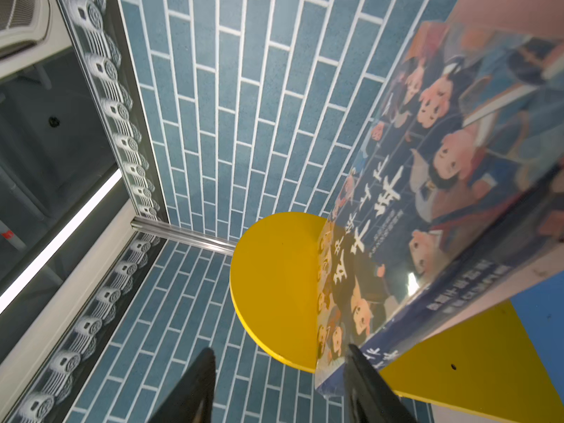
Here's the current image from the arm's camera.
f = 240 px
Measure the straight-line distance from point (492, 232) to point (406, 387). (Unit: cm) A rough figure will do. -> Approximately 23 cm
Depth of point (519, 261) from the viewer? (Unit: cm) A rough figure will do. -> Approximately 9 cm
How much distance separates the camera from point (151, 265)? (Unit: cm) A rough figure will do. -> Approximately 72 cm
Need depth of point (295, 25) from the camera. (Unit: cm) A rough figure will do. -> Approximately 38 cm
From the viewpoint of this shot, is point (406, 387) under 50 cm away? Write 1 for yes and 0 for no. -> 1
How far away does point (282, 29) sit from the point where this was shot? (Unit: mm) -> Approximately 387 mm
